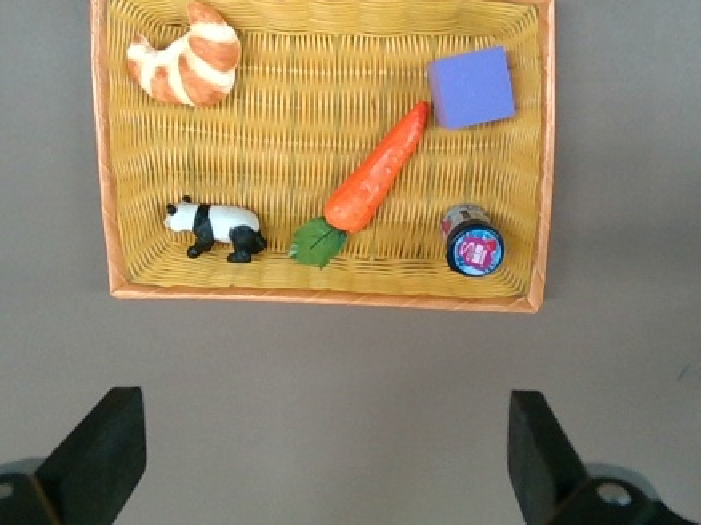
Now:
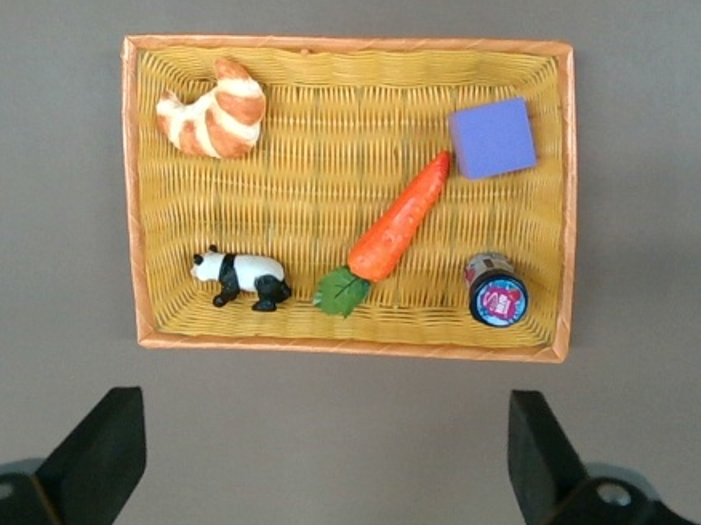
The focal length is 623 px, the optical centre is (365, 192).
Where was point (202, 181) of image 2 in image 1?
[175, 130]
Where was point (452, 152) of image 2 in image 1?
[430, 103]
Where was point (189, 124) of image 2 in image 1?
[162, 69]
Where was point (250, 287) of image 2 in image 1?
[225, 238]
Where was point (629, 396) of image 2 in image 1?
[600, 346]
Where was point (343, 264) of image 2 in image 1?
[319, 216]
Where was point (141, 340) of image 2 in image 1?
[114, 291]
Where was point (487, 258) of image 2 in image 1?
[464, 209]
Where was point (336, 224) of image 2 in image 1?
[313, 175]
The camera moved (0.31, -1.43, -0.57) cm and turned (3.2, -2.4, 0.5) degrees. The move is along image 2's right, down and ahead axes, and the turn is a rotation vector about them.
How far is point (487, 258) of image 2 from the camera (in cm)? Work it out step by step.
Match in image 1: (464, 209)
Lens distortion: small
With the camera's turn undone = (464, 209) rotated by (-3.2, 2.4, -0.5) degrees = (492, 243)
Disparity in y = 243 - 258 = -15 px
Pixels from centre = 243 - 192 = 51 px
Depth = (focal length × move down - pixels from centre × move ahead) / disparity = (623 × (-1.43) - 51 × (-0.57)) / (-15) = (-890.89 - (-29.07)) / (-15) = -861.82 / (-15) = 57.5 cm
